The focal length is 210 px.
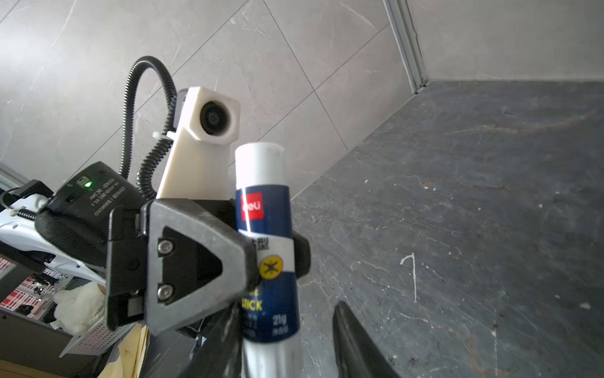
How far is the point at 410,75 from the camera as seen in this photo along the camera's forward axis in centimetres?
64.6

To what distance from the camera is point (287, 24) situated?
54.2 cm

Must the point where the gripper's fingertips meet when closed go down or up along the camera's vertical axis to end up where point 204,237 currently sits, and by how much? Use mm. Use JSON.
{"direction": "up", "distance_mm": 31}

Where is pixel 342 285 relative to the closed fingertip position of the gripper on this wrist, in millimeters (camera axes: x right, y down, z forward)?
(93, 104, 269)

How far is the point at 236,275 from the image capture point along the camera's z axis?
79 millimetres

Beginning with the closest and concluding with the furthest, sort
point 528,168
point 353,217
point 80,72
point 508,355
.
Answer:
point 508,355 < point 528,168 < point 353,217 < point 80,72

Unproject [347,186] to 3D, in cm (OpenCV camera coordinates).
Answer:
(14.5, -0.5, 52.6)

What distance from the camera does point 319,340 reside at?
0.326m

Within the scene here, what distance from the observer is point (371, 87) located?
2.127 feet

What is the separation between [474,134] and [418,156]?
9.4 centimetres

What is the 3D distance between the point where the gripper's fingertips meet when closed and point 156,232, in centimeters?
7.8

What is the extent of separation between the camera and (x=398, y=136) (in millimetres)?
526

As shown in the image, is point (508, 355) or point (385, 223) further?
point (385, 223)

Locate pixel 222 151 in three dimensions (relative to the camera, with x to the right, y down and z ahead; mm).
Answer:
(-51, -27, 162)

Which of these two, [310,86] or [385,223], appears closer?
[385,223]

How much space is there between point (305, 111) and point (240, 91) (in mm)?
192

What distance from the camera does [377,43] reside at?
603 mm

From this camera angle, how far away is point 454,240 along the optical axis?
0.987 feet

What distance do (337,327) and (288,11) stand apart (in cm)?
64.9

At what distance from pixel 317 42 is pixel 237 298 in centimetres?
64.8

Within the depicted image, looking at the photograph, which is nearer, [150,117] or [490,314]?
[490,314]

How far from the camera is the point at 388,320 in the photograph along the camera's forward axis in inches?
11.29

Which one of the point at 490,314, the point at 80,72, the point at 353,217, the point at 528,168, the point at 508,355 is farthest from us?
the point at 80,72

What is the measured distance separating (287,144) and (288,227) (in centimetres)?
59.3

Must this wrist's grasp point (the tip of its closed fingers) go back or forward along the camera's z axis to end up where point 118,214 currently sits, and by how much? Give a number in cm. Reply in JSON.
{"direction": "forward", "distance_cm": 2.9}

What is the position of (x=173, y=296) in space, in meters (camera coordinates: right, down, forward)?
(-0.060, 0.052, 0.110)

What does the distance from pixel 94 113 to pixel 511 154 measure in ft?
2.850
